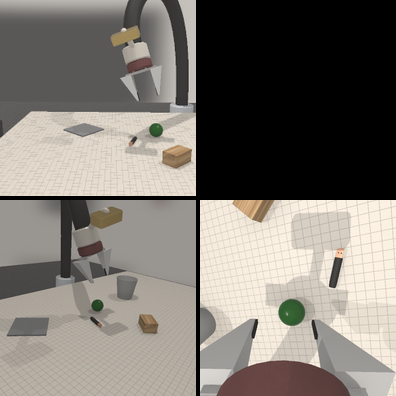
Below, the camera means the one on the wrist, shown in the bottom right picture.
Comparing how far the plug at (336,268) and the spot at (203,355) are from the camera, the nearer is the spot at (203,355).
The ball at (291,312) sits 0.25 m from the camera.
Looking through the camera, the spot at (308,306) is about 0.28 m away.
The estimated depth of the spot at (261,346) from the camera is 0.32 m.
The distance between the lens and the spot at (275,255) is 0.28 m.
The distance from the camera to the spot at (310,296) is 0.28 m.
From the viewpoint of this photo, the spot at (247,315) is 0.32 m away.
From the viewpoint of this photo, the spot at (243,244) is 0.29 m away.
